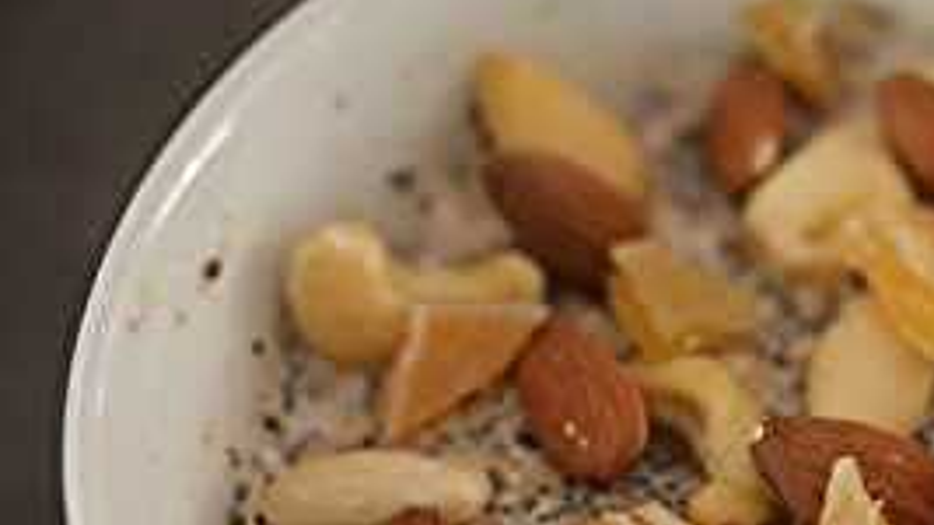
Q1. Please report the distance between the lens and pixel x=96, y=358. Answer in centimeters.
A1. about 39.3 centimetres

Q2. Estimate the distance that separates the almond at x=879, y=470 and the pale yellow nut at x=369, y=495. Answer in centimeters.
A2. about 5.2 centimetres

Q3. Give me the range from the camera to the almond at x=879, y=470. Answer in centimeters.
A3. about 40.1 centimetres

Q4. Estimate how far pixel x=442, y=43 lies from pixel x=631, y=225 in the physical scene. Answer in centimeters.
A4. about 3.1 centimetres

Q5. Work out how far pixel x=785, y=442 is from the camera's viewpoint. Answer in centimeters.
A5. about 40.2 centimetres

